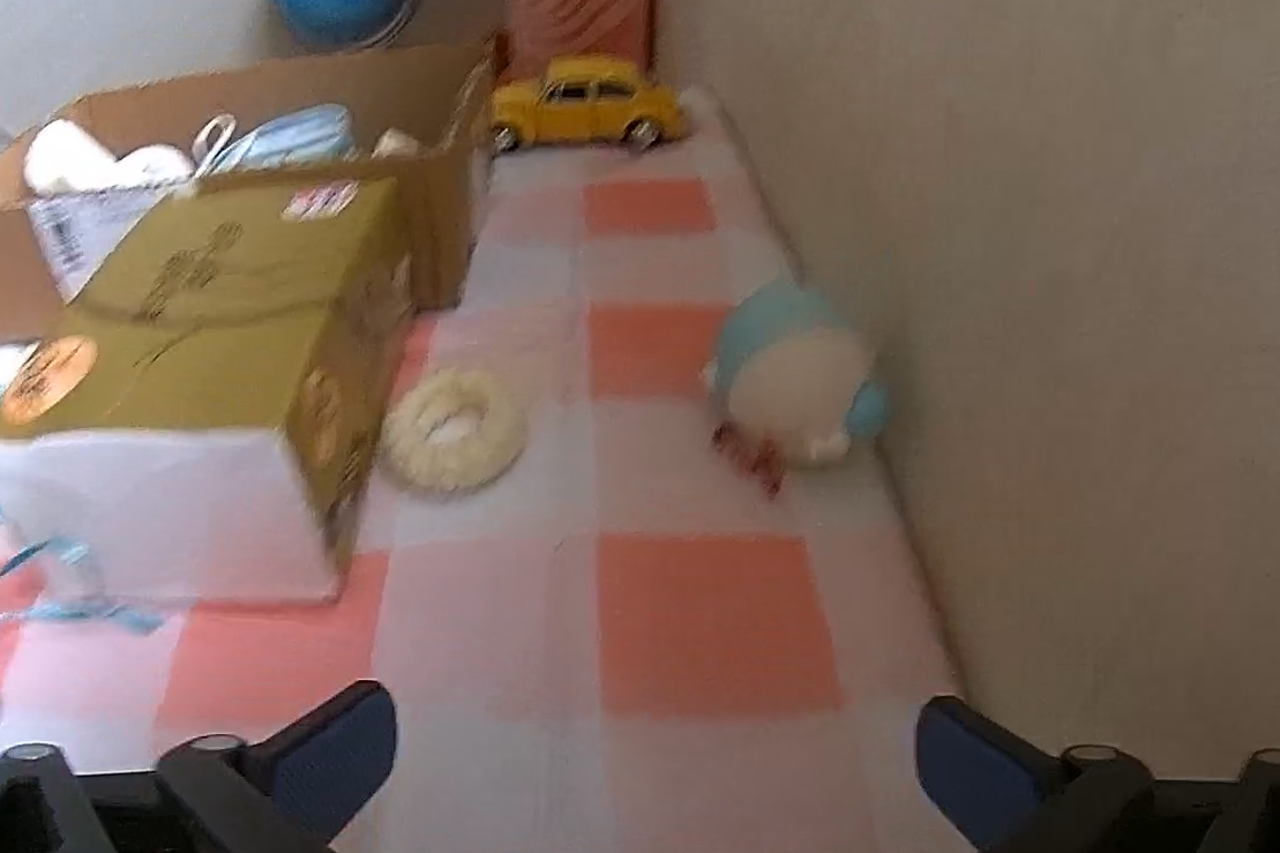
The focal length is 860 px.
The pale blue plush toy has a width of 1.7 inches.
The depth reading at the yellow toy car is 16.2 inches.
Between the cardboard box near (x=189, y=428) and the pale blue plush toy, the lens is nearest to the cardboard box.
